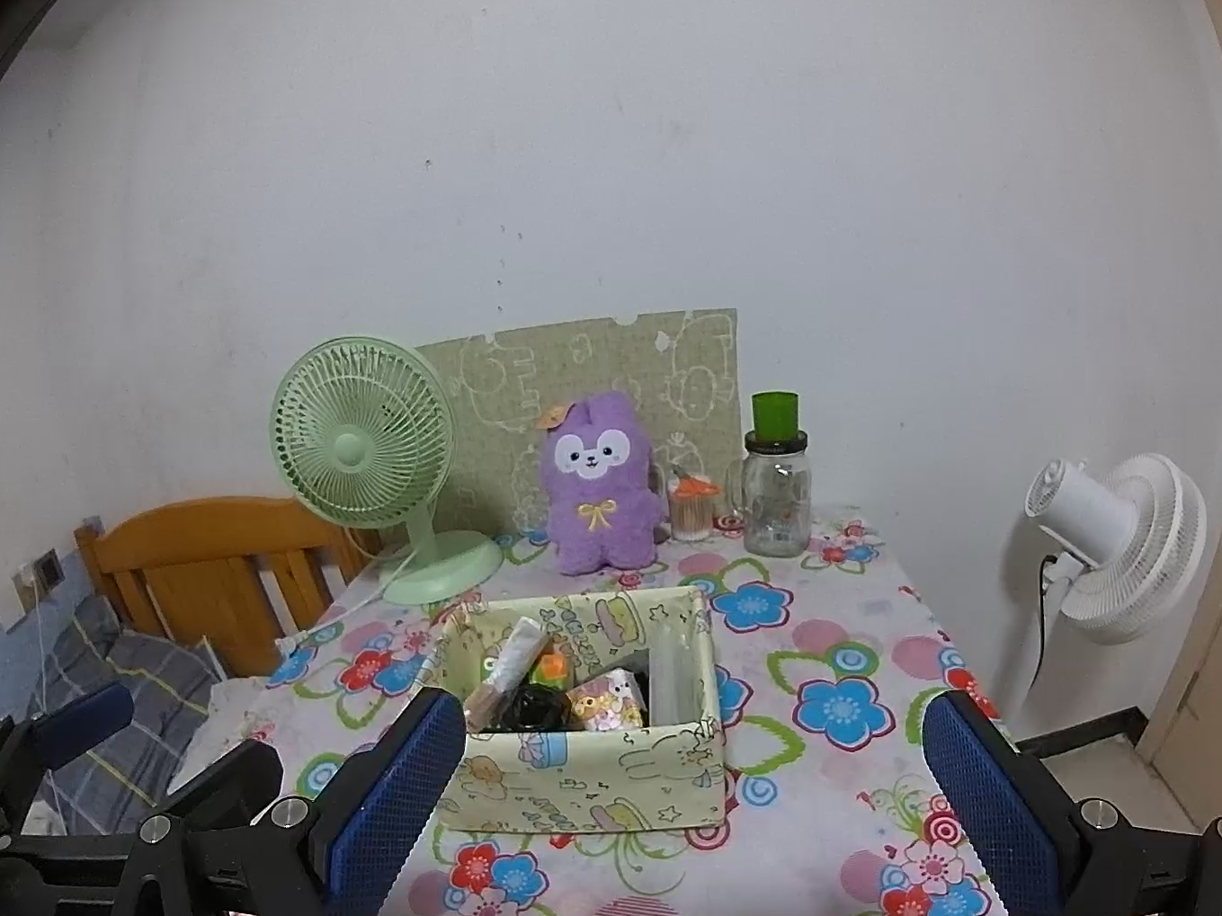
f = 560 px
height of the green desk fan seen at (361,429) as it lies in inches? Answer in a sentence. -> It stands 11.8 inches high.
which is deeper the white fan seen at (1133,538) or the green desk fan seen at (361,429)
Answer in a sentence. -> My answer is the white fan.
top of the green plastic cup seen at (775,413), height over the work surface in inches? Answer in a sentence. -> Its top is 7.2 inches up.
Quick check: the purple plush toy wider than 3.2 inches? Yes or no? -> yes
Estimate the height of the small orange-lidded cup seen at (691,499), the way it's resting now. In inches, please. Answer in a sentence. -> It stands 3.1 inches high.
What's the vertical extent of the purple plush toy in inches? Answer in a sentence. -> I'd say 6.5 inches.
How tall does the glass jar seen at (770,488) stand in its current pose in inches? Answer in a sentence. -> I'd say 5.2 inches.
